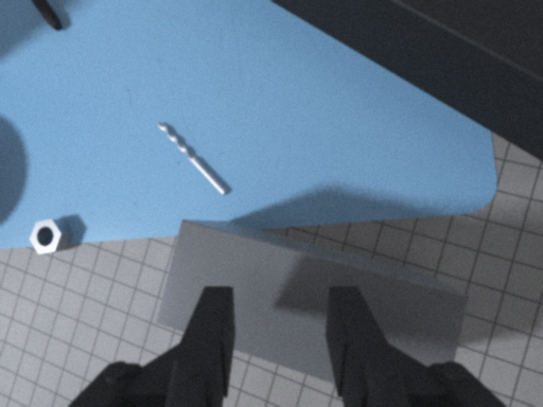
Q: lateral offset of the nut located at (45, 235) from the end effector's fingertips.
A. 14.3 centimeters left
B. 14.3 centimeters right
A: A
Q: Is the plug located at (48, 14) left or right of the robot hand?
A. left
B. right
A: A
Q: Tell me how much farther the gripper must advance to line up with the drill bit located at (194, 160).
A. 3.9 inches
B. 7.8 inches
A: A
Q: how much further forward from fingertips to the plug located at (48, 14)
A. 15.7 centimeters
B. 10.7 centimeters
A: A
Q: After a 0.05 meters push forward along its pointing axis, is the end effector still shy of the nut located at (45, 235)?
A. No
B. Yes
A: B
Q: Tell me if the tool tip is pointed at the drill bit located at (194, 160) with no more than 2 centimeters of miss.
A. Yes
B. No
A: B
